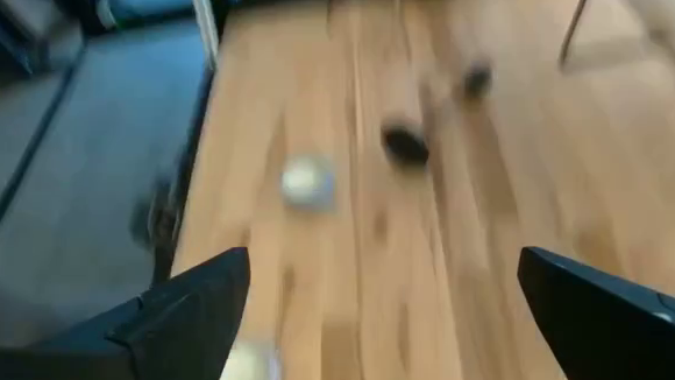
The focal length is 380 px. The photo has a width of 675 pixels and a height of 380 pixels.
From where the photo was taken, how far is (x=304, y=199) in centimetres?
44.5

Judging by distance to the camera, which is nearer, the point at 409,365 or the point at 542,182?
the point at 409,365

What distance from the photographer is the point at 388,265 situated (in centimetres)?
40.0

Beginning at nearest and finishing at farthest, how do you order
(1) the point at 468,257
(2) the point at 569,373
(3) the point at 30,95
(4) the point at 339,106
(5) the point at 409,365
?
(2) the point at 569,373
(5) the point at 409,365
(1) the point at 468,257
(4) the point at 339,106
(3) the point at 30,95

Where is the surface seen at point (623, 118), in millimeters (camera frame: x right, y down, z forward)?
(340, -85, 429)

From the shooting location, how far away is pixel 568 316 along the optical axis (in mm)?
83

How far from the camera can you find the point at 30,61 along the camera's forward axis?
238.0cm

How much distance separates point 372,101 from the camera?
0.52 m

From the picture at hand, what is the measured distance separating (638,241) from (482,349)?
19.2 cm

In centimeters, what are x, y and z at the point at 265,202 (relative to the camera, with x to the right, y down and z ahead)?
(-8.8, 1.5, 47.4)

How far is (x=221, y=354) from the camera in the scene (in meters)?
0.09

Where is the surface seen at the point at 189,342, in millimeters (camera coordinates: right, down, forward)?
(-29, 30, 75)

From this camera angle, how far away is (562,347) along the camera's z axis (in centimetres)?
8.5

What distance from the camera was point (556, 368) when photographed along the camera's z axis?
319mm

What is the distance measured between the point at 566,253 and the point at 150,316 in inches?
15.78

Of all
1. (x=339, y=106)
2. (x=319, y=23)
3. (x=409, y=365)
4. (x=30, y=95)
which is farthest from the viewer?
(x=30, y=95)

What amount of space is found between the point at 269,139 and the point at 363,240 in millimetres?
206

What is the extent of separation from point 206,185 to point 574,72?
0.51 metres

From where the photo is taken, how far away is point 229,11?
2.306 ft

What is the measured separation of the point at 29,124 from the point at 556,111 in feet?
8.54

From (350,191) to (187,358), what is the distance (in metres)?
0.39

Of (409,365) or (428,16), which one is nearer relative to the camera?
(409,365)

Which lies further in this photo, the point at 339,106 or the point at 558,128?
the point at 339,106
